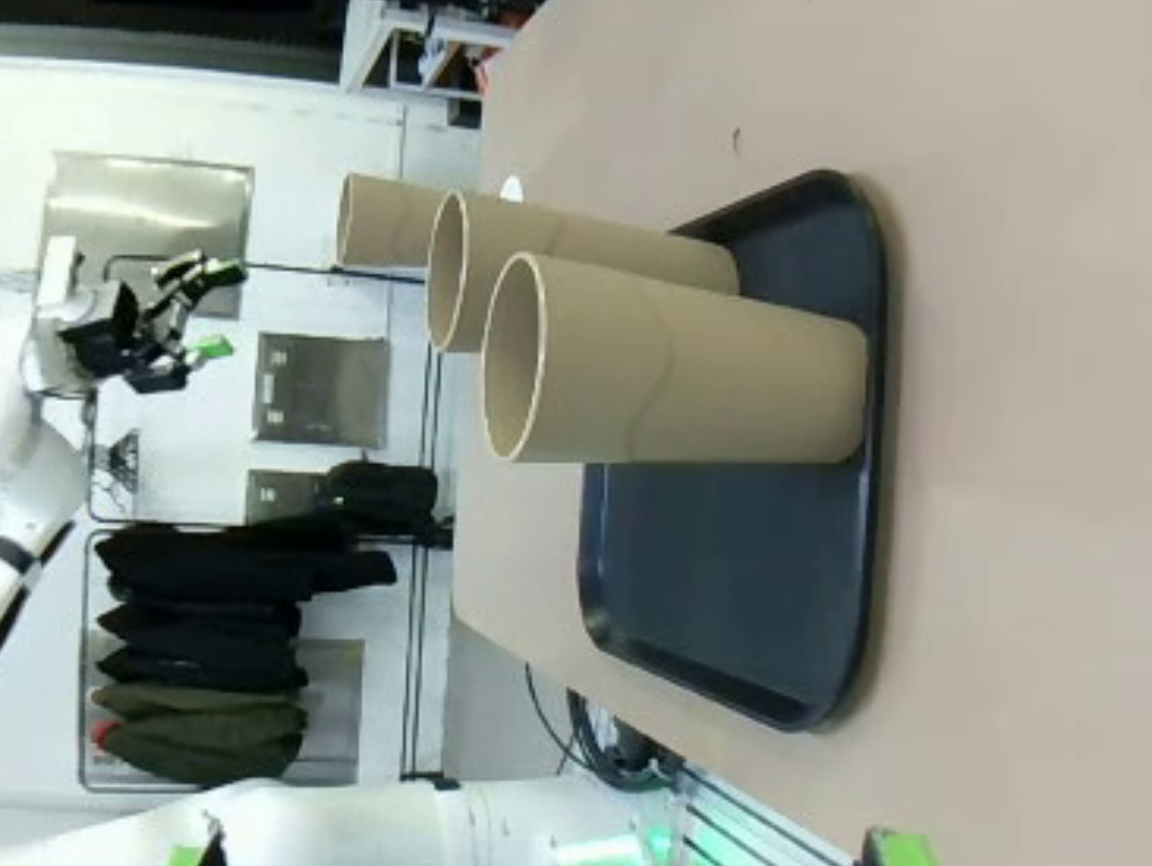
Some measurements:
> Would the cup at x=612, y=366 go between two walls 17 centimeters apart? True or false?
true
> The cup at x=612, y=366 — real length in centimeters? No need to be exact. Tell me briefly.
I make the cup at x=612, y=366 about 17 centimeters.
